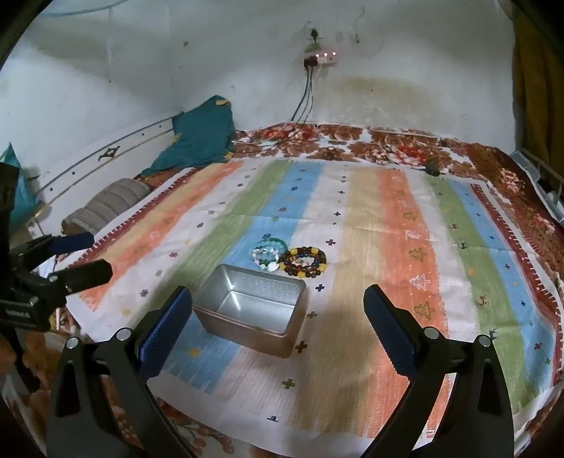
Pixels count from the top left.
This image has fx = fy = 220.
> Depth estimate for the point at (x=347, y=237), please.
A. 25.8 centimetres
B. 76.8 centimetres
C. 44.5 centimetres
C
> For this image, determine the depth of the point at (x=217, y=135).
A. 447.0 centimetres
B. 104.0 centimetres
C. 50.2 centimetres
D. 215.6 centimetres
B
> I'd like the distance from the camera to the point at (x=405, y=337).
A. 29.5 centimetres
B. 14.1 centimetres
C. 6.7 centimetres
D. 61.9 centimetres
C
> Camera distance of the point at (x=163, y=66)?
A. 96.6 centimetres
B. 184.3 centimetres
A
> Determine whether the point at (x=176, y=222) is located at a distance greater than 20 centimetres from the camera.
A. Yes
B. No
A
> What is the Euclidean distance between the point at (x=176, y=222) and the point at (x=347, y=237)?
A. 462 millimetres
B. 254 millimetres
A
